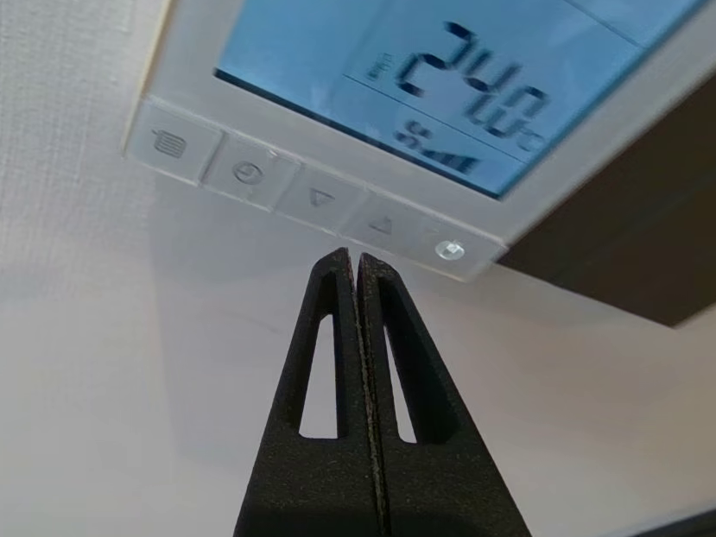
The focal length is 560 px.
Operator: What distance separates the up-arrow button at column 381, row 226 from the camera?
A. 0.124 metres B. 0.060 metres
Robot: A
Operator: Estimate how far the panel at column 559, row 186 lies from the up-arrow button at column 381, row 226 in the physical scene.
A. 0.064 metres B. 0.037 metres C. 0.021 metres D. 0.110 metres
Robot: B
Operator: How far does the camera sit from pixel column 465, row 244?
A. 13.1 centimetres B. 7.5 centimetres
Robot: A
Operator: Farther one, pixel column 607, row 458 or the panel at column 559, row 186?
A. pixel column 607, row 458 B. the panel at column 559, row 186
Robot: A
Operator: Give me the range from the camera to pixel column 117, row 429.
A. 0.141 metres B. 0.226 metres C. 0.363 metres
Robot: B
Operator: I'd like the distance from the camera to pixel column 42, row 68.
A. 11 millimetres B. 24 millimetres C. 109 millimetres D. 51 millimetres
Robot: C
